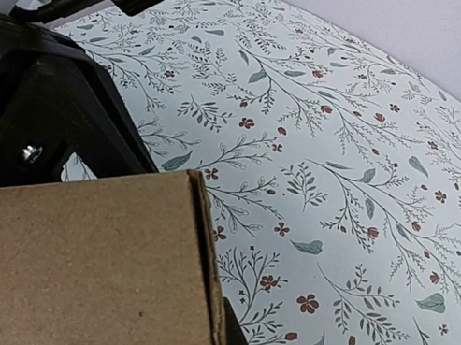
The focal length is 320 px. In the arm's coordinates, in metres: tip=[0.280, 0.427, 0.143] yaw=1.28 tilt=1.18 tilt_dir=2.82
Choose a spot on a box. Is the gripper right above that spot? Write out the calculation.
Box: pixel (86, 277)
Spot straight below the gripper: (205, 310)
Offset right in the picture: about -0.025 m
Offset up in the picture: about -0.006 m (as if seen from straight overhead; perspective puts the point's pixel above the landing spot)
Picture right, in the arm's axes = (cos(yaw), sin(yaw)) = (cos(1.28), sin(1.28)) = (0.287, 0.958)
Picture up, in the arm's axes = (-sin(yaw), cos(yaw)) = (-0.958, 0.287)
Move = offset right * picture right + offset up * picture up = -0.025 * (0.287, 0.958) + (-0.006) * (-0.958, 0.287) = (-0.001, -0.026) m
Goal = tip + move = (0.280, 0.427) + (-0.001, -0.026) = (0.279, 0.401) m
Distance to move = sqrt((-0.001)^2 + (-0.026)^2) = 0.026 m
Lined up (within 0.02 m)? 0.026 >= 0.02, so no
